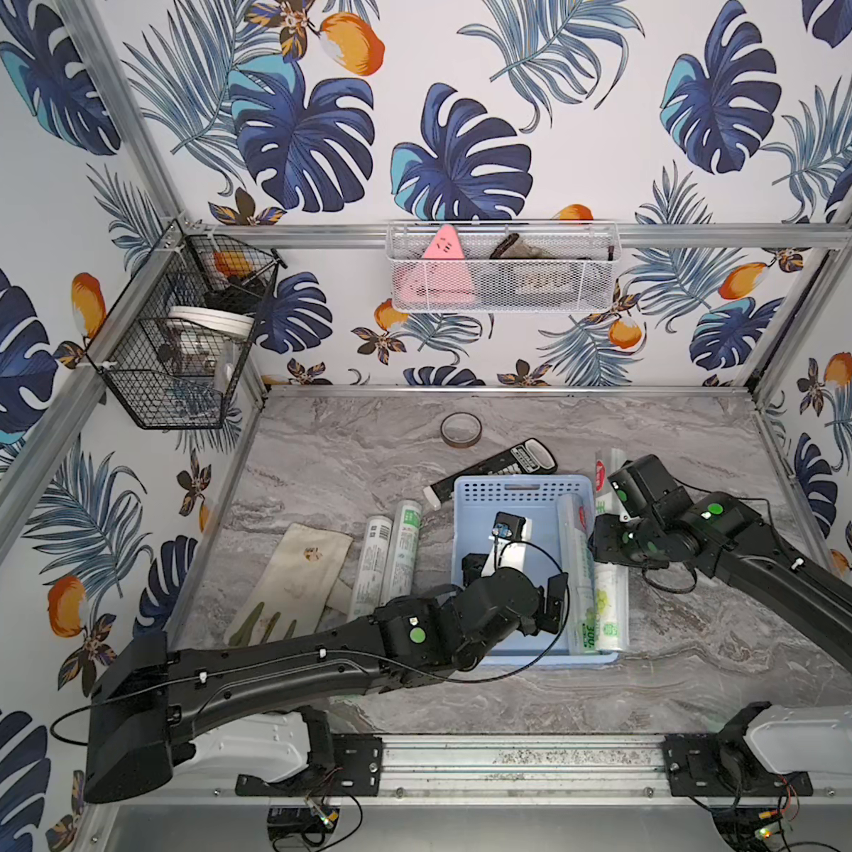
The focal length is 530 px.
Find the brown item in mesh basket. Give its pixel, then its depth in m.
(512, 246), 0.919 m
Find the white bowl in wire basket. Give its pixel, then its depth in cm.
(186, 325), 79.4 cm
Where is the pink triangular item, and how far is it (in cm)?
(443, 277), 88.6 cm
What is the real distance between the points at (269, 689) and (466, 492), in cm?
58.8
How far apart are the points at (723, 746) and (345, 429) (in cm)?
89.6
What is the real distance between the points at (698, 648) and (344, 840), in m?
0.596
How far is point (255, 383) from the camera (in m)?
1.219
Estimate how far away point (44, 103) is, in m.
0.668
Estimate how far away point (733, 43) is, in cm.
76.0
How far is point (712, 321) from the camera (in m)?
1.148
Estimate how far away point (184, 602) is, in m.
0.964
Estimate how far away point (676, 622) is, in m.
0.899
